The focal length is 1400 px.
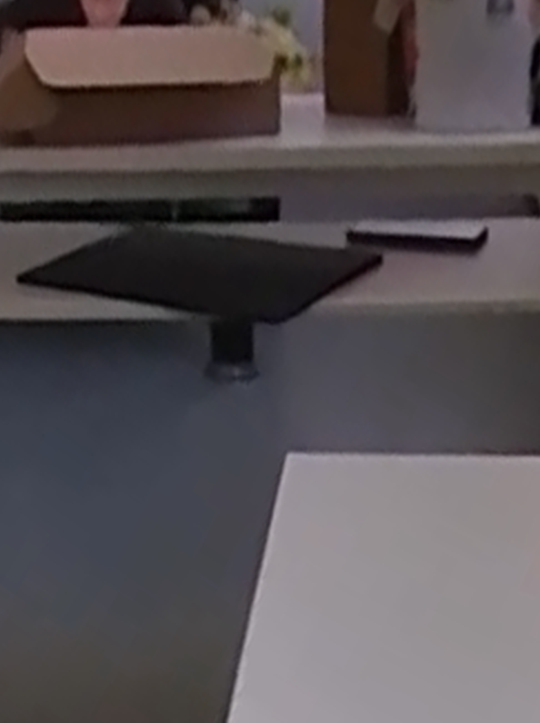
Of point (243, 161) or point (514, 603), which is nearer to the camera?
point (514, 603)

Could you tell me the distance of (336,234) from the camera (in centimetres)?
165.7

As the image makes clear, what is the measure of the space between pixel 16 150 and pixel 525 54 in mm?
515

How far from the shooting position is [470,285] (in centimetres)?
152.6

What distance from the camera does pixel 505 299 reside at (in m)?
1.503

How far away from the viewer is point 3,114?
1442 mm

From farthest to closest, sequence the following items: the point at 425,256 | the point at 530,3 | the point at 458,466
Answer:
the point at 425,256, the point at 530,3, the point at 458,466

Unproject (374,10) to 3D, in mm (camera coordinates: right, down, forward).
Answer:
(108, -361, 1470)

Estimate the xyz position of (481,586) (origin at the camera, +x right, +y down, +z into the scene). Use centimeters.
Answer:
(11.2, 11.9, 73.4)

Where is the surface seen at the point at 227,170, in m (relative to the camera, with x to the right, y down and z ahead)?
(-0.045, -0.203, 1.514)

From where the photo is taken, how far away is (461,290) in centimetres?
152.8

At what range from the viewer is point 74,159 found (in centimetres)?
148.1

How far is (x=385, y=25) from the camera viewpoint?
146.9 cm

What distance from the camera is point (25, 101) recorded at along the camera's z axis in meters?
1.419

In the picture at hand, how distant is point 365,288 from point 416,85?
0.228 meters

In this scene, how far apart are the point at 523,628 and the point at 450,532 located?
2.48 inches

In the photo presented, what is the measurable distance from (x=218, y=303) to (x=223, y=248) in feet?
0.497

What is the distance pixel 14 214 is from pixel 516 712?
44.63 inches

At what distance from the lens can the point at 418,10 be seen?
4.632 feet

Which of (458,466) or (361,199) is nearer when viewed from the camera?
(458,466)

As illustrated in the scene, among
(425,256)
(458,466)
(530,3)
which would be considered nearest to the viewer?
(458,466)

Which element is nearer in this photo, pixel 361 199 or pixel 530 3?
pixel 530 3

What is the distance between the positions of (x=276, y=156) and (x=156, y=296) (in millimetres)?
214
